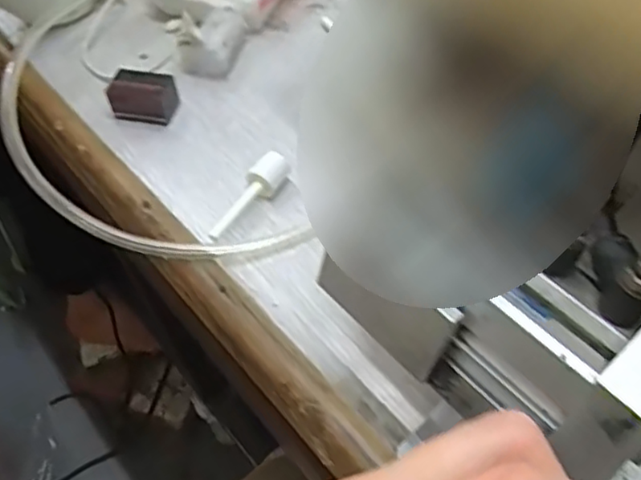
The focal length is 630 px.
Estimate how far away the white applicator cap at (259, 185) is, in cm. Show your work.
Edges: (275, 151), (214, 240)
Real size ~ 6.0 cm
Apparent size = sqrt((275 - 214)**2 + (240 - 151)**2) = 108 px
Distance = focal length * real size / apparent size = 630 * 6.0 / 108 = 35.0 cm
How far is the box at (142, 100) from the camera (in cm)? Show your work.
Edges: (106, 97), (179, 97)
Real size ~ 4.6 cm
Apparent size = 179 - 106 = 73 px
Distance = focal length * real size / apparent size = 630 * 4.6 / 73 = 39.7 cm
